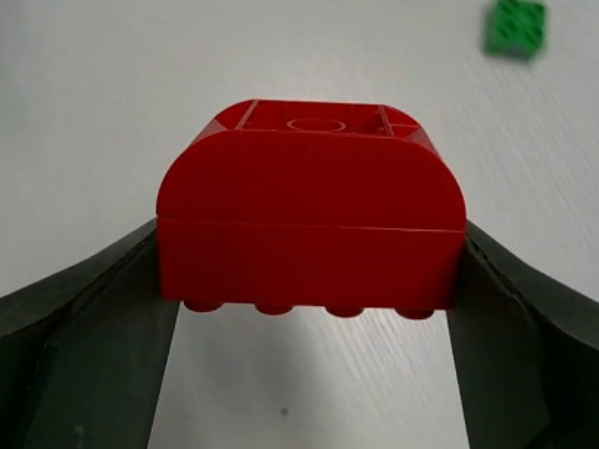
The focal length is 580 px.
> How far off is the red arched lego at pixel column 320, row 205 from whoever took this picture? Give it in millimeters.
Maybe 116 mm.
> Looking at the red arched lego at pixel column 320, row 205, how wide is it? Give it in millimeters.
Looks like 62 mm.
